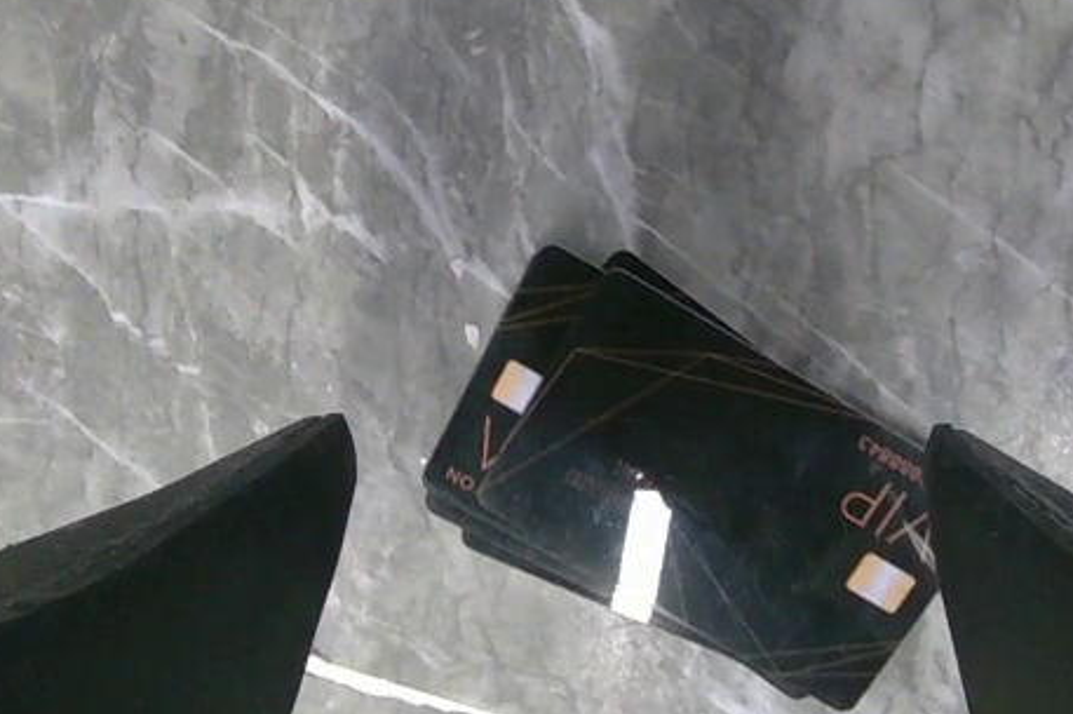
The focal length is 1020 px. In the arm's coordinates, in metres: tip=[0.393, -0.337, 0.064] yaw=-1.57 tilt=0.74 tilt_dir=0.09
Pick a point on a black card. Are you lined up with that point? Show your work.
Black card: at (682, 445)
Spot straight below the gripper: (661, 388)
Error right in the picture ~ 0.004 m
Error up in the picture ~ -0.011 m
Picture right, in the arm's axes = (cos(yaw), sin(yaw)) = (cos(-1.57), sin(-1.57)) = (0.001, -1.000)
Picture up, in the arm's axes = (-sin(yaw), cos(yaw)) = (1.000, 0.001)
Move = error right * picture right + error up * picture up = 0.004 * (0.001, -1.000) + (-0.011) * (1.000, 0.001) = (-0.011, -0.004) m
New position = tip + move = (0.393, -0.337) + (-0.011, -0.004) = (0.382, -0.341) m
Length of the move = sqrt((-0.011)**2 + (-0.004)**2) = 0.012 m
Lined up (within 0.02 m)? 0.012 < 0.02, so yes
